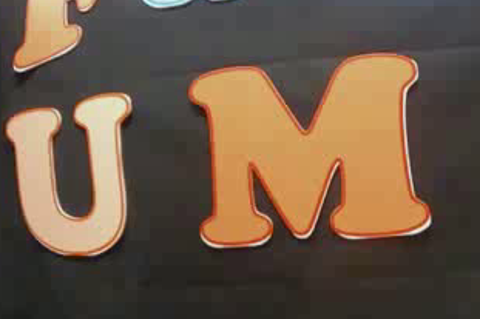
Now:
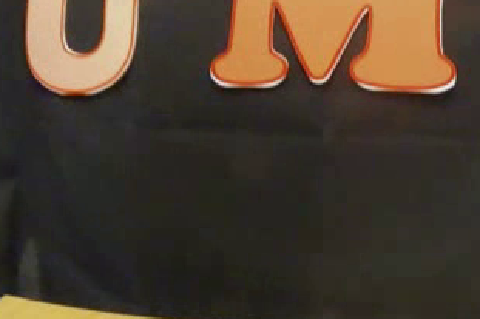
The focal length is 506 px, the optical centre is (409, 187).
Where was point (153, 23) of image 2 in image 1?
[140, 187]
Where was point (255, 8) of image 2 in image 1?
[233, 170]
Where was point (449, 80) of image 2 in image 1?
[425, 221]
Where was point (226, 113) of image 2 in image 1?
[222, 269]
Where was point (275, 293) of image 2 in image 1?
out of view
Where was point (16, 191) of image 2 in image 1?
out of view
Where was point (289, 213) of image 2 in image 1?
out of view
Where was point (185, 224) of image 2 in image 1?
out of view
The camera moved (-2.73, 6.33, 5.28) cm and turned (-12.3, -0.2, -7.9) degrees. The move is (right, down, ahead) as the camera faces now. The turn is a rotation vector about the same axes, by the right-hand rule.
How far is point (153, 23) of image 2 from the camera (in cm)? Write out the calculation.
In image 1: (140, 187)
Lens distortion: too large to triangulate
Estimated depth ~ 69.2 cm
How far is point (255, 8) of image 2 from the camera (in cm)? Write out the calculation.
In image 1: (233, 170)
Lens distortion: too large to triangulate
Estimated depth ~ 68.7 cm
